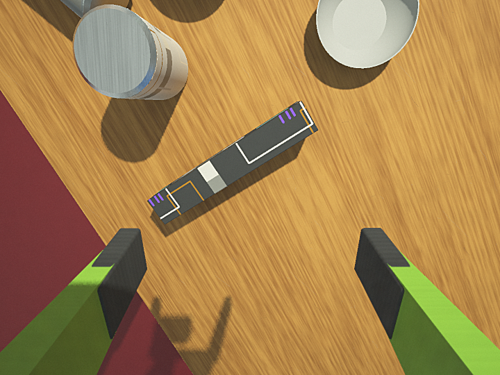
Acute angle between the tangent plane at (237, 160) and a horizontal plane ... 0°
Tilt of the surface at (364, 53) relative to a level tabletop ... 39°
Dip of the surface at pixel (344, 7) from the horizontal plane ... 0°
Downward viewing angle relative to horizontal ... 74°
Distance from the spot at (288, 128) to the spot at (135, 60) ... 16 cm
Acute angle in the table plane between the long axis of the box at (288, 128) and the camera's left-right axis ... 33°
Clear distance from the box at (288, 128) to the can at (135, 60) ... 9 cm
